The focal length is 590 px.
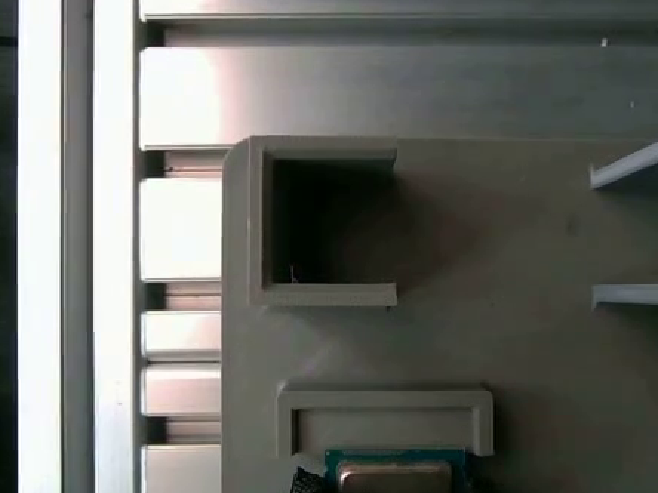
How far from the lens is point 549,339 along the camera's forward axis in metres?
0.17

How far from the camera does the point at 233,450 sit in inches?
6.59

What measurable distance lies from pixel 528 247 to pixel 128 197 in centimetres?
12.0

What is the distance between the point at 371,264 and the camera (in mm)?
169

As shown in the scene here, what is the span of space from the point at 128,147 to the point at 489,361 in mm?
125

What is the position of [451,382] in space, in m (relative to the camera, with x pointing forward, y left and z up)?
(0.166, -0.035, -0.039)

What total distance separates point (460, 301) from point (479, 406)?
30 millimetres

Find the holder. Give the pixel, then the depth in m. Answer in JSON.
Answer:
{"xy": [384, 410], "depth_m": 0.157}

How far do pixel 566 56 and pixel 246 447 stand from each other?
0.15 m

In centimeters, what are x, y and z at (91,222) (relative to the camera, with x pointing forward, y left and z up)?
(18.3, 7.2, 0.7)

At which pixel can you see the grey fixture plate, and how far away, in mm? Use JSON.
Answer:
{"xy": [555, 351], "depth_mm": 166}

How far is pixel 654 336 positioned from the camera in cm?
16.5

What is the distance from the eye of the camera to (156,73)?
18.2cm

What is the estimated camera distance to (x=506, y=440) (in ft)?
0.54

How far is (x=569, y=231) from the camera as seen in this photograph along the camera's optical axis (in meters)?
0.17

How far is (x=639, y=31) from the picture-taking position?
0.584ft
